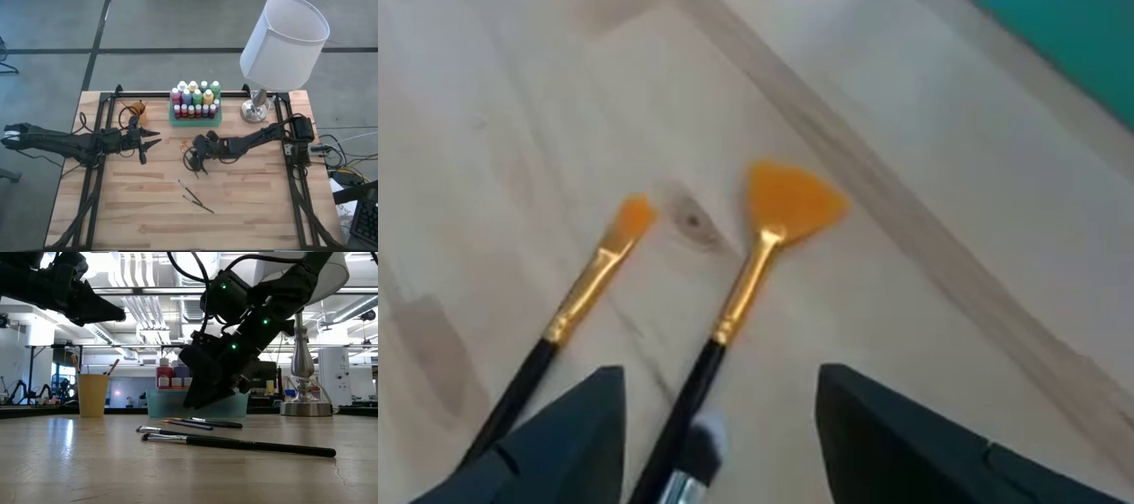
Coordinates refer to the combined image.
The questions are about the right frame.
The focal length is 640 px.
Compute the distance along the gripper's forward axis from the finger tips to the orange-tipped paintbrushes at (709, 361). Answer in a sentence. The fingertips would draw level with the orange-tipped paintbrushes at (709, 361) after a forward move of 0.028 metres.
